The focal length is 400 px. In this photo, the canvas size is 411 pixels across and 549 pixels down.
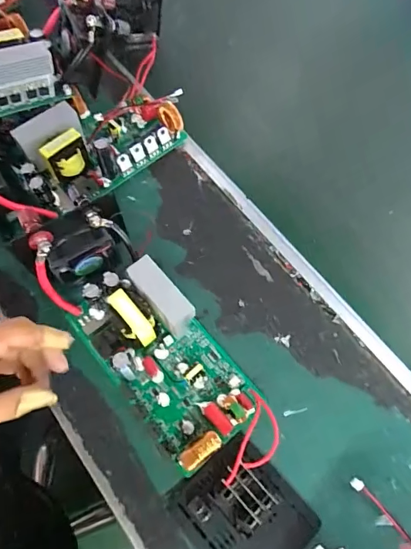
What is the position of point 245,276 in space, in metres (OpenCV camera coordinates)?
(0.041, 0.002, 0.417)

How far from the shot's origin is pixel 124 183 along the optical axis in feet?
1.516

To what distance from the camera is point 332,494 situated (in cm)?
34.2

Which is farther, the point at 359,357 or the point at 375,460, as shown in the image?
the point at 359,357

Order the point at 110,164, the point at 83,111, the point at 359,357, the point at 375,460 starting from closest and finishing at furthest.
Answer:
1. the point at 375,460
2. the point at 359,357
3. the point at 110,164
4. the point at 83,111

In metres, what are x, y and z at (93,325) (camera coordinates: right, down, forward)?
(-0.110, 0.050, 0.393)

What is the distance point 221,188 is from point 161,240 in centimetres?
9.9

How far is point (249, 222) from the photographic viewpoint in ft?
1.472

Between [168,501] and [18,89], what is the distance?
0.428 metres

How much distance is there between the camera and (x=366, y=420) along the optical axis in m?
0.364

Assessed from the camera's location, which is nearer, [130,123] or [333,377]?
[333,377]

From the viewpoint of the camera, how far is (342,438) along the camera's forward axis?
0.359 m

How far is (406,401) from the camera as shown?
14.76 inches

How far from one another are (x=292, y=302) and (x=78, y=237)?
8.60 inches

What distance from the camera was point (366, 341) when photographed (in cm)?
40.5

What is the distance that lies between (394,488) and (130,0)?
59.3cm

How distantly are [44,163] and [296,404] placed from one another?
367 mm

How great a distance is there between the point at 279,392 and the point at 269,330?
6.0 centimetres

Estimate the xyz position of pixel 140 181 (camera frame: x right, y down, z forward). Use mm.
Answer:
(-76, -107, 464)

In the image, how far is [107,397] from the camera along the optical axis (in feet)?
1.196

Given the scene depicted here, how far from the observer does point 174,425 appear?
1.172 ft

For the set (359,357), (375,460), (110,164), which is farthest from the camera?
(110,164)

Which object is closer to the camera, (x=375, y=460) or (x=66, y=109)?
(x=375, y=460)
